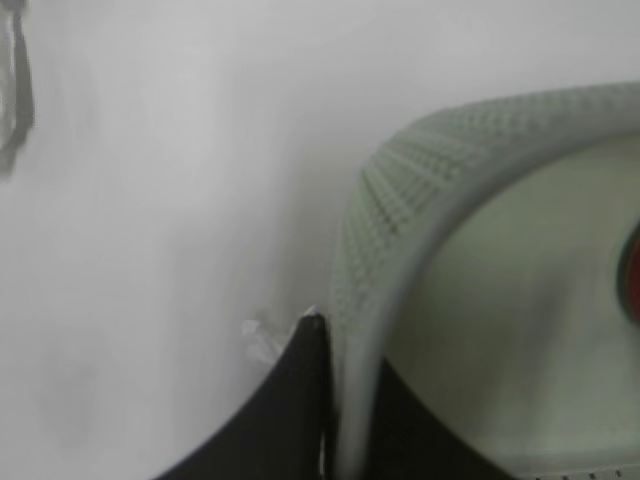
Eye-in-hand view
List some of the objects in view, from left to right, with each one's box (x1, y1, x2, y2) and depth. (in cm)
- shiny metallic object: [0, 0, 35, 177]; 19.0 cm
- red round object: [620, 230, 640, 322]; 16.1 cm

